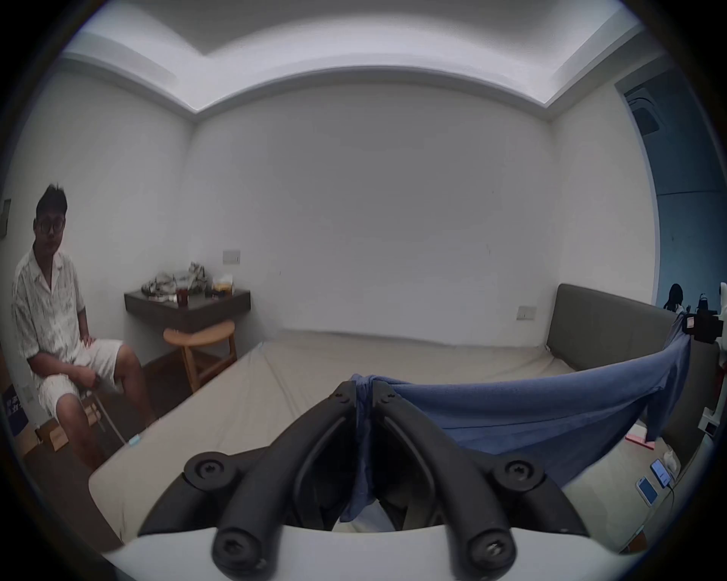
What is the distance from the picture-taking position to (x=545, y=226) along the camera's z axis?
3.771ft

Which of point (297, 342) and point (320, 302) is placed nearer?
point (297, 342)

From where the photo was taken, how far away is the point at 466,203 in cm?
120.3

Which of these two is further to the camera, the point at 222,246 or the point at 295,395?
the point at 222,246

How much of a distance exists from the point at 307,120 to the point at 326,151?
34.2 centimetres

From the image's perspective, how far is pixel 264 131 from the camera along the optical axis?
124.4 cm

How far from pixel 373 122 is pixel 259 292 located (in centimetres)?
145.0

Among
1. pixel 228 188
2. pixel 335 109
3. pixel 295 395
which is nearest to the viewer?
pixel 295 395

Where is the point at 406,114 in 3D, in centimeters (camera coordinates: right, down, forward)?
(29.5, -122.4, 113.3)

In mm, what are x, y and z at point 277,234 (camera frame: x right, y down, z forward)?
(-592, -390, 1366)

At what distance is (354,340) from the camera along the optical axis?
135.2 cm

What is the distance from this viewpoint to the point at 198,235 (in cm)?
144.0

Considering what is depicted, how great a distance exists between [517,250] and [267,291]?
1.768 metres

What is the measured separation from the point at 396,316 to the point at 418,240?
503 mm

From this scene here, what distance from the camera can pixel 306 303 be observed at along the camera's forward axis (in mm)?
1423

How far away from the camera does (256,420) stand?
23.22 inches

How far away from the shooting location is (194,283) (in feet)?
4.038

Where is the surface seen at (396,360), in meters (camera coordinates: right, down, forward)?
(0.174, 0.374, 1.117)

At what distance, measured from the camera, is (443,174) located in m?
1.189

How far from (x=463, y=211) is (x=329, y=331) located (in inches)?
46.60

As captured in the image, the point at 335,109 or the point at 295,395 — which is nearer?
the point at 295,395

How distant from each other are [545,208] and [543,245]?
27.6 cm

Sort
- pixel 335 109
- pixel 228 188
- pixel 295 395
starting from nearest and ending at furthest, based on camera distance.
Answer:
pixel 295 395 → pixel 335 109 → pixel 228 188
